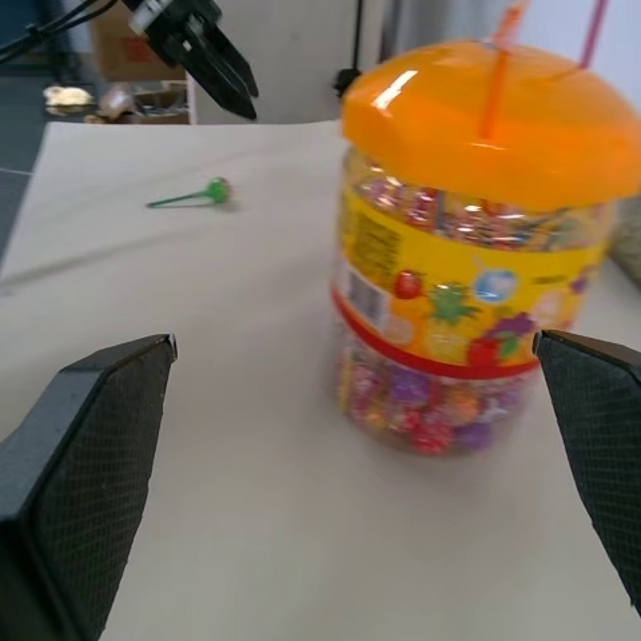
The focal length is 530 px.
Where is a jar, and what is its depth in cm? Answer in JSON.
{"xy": [473, 239], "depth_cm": 20.8}
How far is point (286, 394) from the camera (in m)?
0.311
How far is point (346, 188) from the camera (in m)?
0.242
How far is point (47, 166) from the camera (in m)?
0.539
